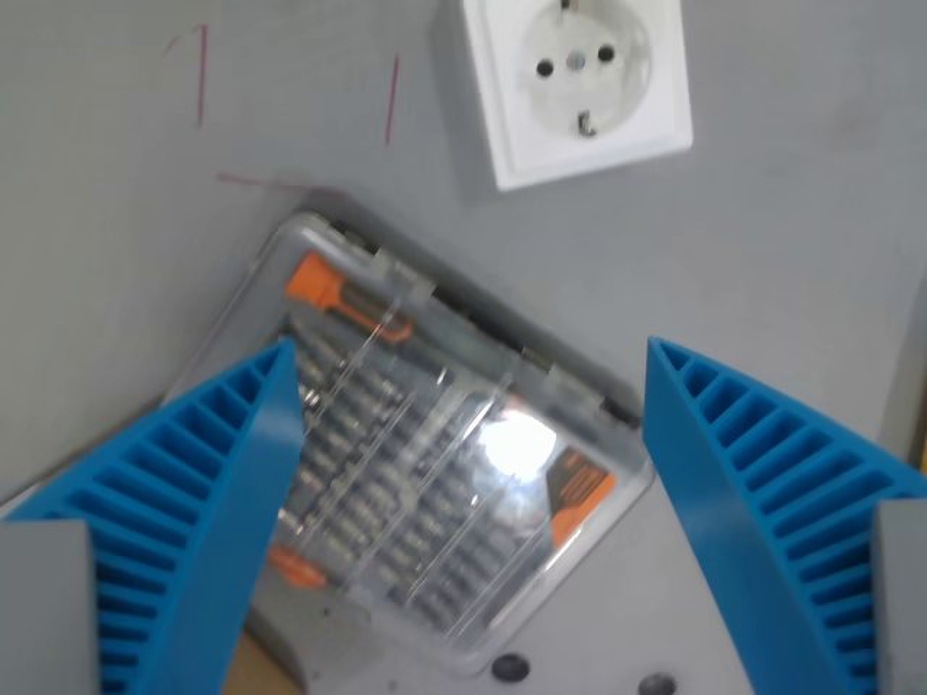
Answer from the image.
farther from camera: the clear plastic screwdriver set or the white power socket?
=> The clear plastic screwdriver set
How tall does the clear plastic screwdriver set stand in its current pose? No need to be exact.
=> 25 mm
